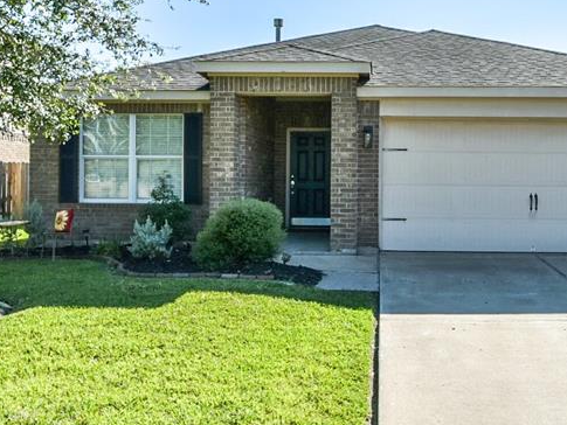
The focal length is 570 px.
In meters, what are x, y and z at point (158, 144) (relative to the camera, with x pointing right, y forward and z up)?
(-2.17, 10.66, 1.22)

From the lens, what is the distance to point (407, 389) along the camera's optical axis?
3990 mm

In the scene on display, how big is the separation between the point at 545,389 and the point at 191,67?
9541 mm

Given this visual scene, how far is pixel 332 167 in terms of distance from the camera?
931 centimetres

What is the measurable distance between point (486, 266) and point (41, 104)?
5925 mm

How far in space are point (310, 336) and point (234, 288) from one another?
75.9 inches

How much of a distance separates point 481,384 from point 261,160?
25.7 feet

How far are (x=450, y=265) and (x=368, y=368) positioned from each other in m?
4.19

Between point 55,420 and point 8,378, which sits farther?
point 8,378

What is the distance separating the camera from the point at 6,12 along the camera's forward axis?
5607 mm

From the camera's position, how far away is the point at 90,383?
4.19m

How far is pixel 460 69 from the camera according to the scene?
9.77 metres

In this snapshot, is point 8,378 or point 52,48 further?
point 52,48

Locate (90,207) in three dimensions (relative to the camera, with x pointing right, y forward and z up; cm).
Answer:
(-337, 1082, 9)

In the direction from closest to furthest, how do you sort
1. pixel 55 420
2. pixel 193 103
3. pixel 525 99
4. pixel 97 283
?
pixel 55 420 < pixel 97 283 < pixel 525 99 < pixel 193 103

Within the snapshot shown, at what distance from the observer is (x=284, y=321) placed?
5.49m

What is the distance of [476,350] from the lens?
4718mm

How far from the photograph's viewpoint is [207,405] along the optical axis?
3.74 meters

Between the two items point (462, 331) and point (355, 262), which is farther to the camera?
point (355, 262)

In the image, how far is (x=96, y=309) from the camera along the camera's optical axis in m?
6.04

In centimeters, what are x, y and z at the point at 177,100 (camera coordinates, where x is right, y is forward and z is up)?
(-177, 1023, 192)

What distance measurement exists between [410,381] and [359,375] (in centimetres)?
38

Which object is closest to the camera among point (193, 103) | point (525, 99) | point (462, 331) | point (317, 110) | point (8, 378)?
point (8, 378)
